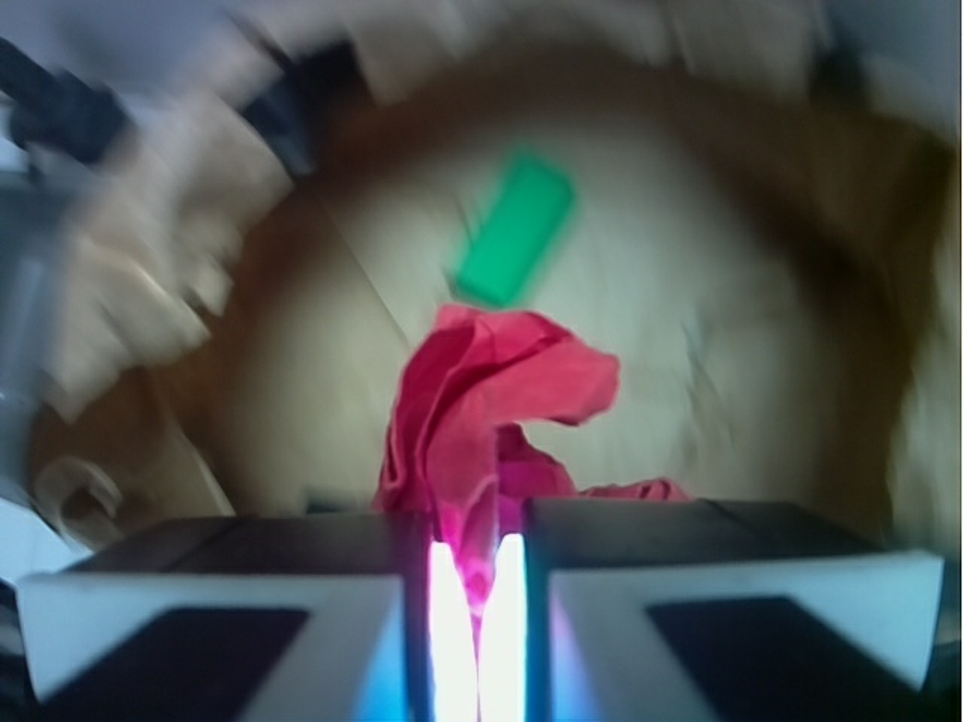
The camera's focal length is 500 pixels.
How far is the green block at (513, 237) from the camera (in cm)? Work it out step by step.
True span ≈ 6.6 cm
Edges: (479, 302), (552, 167)
Apparent span = √((552 - 479)² + (302 - 167)²) = 153 px
Depth = focal length × true span / apparent span = 500 × 6.6 / 153 = 21.6 cm
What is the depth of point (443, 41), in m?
0.137
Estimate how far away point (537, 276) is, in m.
0.209
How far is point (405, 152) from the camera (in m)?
0.217
